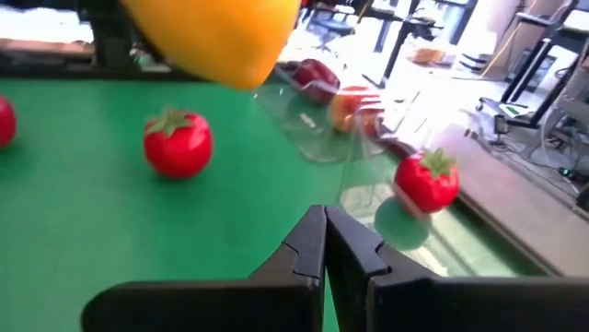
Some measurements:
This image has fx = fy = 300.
Input: Which way, left or right, should the red tomato @ (179, 135) be pushed, as seen from the camera, to bring it to the middle of the picture?
Output: right
Input: If the bright red fruit @ (6, 112) stays put and the apple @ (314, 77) is nudged sideways toward it, is the apple nudged left or right?
Output: left
Input: Which direction, left or right, must x grow across the image so that the red tomato @ (179, 135) gets a larger x than the bright red fruit @ (6, 112)?
Output: right
Input: Reading the image from its top edge downward, does the red tomato @ (179, 135) come before the apple?
Output: no
